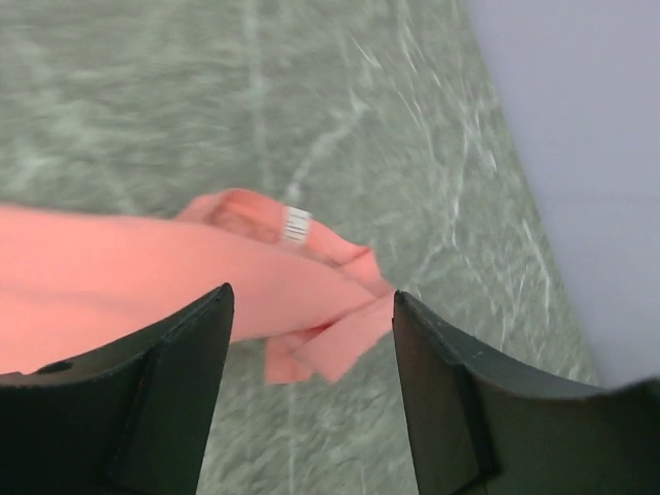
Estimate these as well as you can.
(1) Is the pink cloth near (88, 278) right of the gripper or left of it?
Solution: left
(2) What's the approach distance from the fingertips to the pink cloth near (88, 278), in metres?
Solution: 0.088
